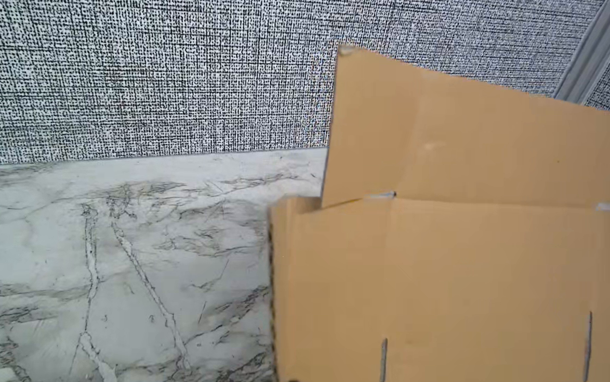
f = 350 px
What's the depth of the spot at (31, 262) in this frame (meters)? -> 0.279
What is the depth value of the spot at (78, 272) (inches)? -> 11.0
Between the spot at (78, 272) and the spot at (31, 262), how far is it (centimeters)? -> 4.2
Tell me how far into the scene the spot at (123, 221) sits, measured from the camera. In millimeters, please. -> 335
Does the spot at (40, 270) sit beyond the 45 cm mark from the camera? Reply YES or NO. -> NO
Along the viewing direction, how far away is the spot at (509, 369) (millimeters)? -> 173
